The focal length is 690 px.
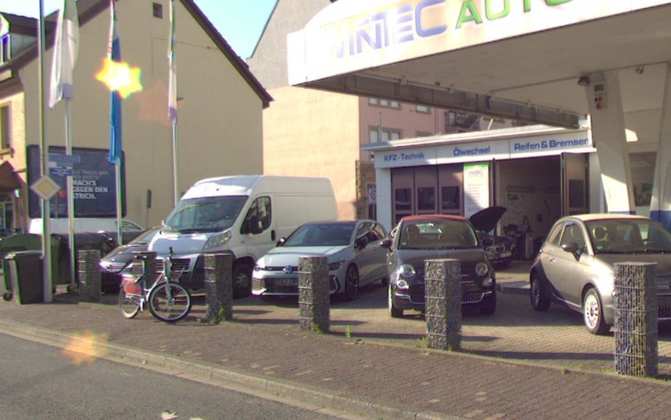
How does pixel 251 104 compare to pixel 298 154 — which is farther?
pixel 298 154

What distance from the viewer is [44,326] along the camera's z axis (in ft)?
39.2

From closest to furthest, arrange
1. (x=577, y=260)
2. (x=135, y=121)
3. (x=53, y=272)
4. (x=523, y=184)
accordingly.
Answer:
(x=577, y=260), (x=53, y=272), (x=523, y=184), (x=135, y=121)

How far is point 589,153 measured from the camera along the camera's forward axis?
18872 millimetres

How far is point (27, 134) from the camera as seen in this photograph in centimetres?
2985

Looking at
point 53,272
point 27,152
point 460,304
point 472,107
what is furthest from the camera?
point 27,152

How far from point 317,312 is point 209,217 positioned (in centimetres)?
719

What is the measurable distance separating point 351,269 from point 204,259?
110 inches

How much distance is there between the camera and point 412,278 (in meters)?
9.93

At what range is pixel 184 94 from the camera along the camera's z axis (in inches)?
1352

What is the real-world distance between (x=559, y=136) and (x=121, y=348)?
1417 cm

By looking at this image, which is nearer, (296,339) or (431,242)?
(296,339)

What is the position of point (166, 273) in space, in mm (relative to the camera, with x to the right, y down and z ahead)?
(-2602, 976, 11548)

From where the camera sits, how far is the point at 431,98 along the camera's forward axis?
13495 mm

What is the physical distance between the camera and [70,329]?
11217mm

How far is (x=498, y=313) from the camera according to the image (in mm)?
10558

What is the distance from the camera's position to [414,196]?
2428cm

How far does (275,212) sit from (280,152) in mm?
32339

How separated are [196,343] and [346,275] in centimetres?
374

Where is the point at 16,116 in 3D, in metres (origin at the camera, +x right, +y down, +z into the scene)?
(-12.52, -3.62, 30.43)

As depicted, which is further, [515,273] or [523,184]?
[523,184]

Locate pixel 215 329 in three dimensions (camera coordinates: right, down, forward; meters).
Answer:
(-1.72, 1.72, 10.68)

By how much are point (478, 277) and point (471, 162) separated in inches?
494
